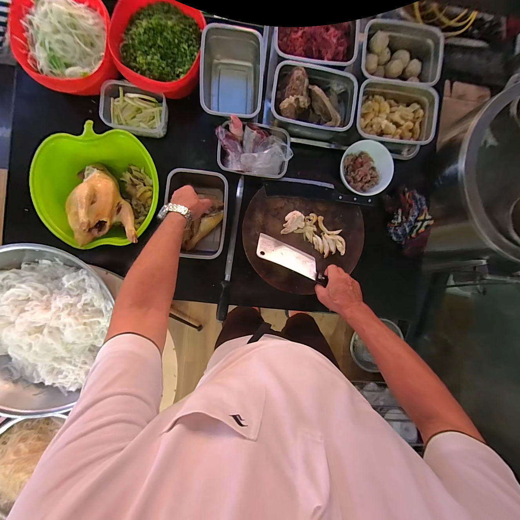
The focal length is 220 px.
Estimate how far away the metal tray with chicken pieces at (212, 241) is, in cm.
58.7
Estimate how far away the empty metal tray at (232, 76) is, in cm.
58.7
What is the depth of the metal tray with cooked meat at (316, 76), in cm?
58.1
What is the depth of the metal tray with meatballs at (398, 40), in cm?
60.3
